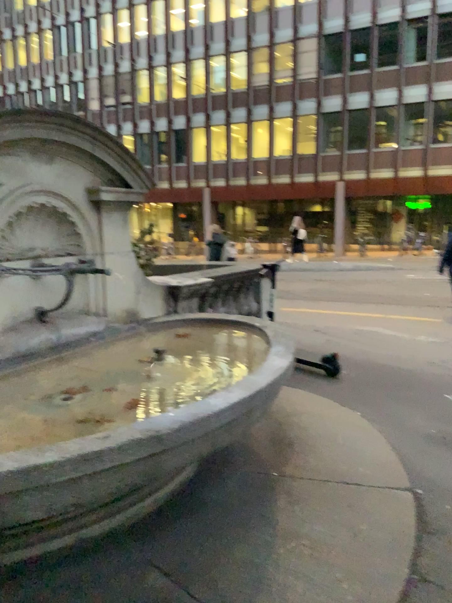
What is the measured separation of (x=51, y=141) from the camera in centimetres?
308

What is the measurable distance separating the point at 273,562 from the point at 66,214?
240cm

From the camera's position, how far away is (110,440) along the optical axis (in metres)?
1.88

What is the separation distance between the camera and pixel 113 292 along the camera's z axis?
12.2ft

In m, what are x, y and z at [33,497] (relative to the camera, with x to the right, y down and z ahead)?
(-0.73, 0.77, 1.91)

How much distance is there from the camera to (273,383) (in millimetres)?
2592

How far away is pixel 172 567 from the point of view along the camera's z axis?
230 cm

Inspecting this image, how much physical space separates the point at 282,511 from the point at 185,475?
0.62 meters

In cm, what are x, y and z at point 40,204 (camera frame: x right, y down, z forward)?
(-116, -56, 314)

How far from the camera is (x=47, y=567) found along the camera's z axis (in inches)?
90.3

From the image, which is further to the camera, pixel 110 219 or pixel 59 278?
pixel 110 219

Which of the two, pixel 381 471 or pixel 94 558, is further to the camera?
pixel 381 471

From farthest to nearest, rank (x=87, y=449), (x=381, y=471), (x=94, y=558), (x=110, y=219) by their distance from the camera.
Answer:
(x=110, y=219), (x=381, y=471), (x=94, y=558), (x=87, y=449)

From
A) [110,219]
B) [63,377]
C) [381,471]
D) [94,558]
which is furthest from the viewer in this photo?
[110,219]

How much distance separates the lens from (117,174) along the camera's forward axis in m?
3.56

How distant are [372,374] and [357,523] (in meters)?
2.53

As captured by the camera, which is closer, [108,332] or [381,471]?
[381,471]

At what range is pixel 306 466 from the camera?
126 inches

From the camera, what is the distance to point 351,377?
4.93 meters

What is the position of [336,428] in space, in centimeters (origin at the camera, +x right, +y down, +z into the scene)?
(84, 100, 377)

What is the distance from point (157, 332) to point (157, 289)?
0.35 metres

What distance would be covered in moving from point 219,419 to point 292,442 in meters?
1.42

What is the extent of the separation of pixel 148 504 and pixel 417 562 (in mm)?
1330
